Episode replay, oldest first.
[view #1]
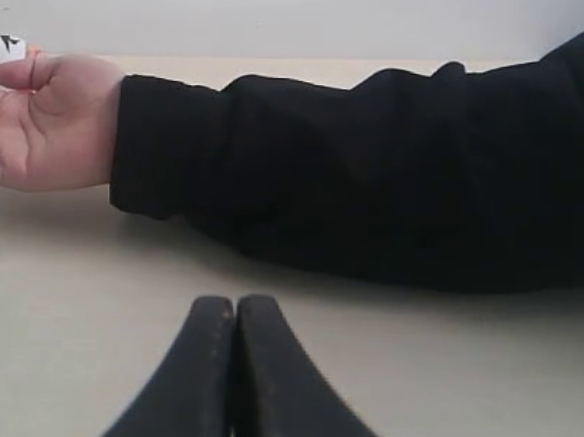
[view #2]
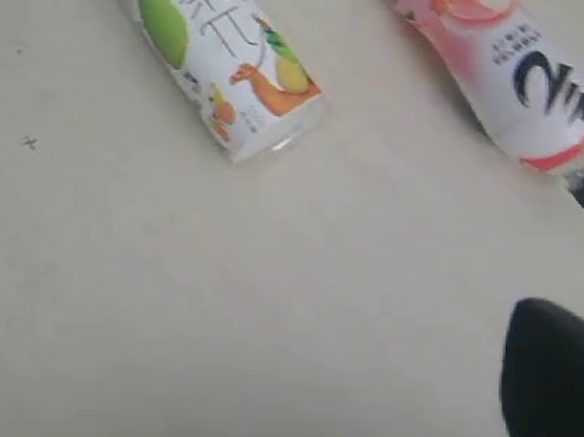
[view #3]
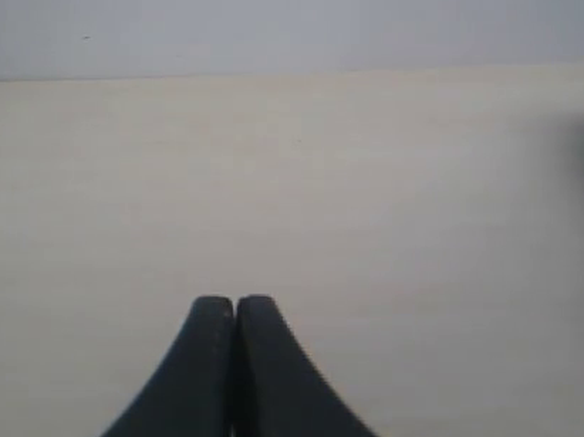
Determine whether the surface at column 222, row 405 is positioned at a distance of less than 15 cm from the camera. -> yes
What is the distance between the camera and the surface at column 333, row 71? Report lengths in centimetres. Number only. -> 69.7
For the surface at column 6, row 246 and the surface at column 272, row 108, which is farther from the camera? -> surface at column 272, row 108
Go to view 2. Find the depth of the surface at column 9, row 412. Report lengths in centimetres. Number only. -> 38.7
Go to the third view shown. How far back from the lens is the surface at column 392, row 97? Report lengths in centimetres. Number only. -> 64.7
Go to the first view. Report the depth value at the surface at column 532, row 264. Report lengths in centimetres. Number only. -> 37.0
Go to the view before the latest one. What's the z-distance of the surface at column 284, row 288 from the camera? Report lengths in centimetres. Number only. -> 43.4
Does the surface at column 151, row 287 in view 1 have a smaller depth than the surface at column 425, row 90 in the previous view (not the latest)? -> yes
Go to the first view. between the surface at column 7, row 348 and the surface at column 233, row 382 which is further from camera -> surface at column 7, row 348
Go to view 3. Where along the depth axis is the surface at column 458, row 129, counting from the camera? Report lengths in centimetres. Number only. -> 59.7
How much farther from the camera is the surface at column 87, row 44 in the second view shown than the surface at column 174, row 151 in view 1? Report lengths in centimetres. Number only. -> 6.7
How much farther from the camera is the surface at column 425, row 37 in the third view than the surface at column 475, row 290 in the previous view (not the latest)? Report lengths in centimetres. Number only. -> 22.3
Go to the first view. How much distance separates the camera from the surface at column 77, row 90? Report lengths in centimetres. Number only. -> 36.6
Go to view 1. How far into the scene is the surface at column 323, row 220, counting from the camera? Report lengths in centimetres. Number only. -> 37.3
